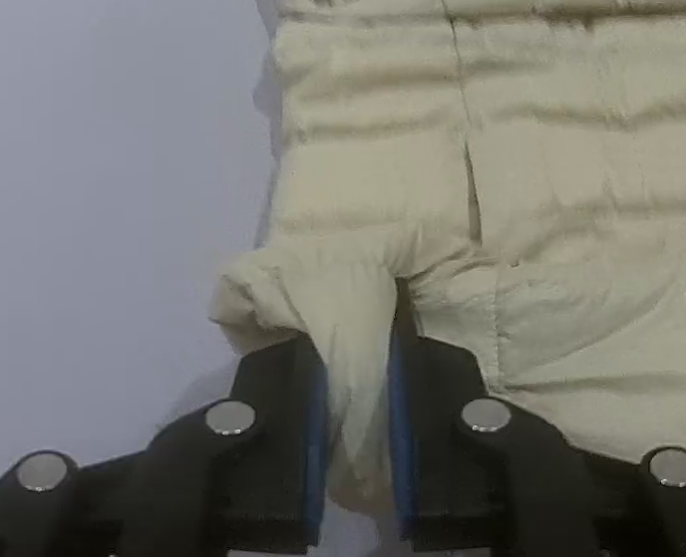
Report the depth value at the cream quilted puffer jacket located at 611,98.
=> 22.4 cm.
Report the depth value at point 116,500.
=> 7.3 cm.
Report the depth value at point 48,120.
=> 25.0 cm.
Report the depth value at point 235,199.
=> 23.7 cm.
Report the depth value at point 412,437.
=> 8.4 cm.
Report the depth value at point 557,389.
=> 14.4 cm.
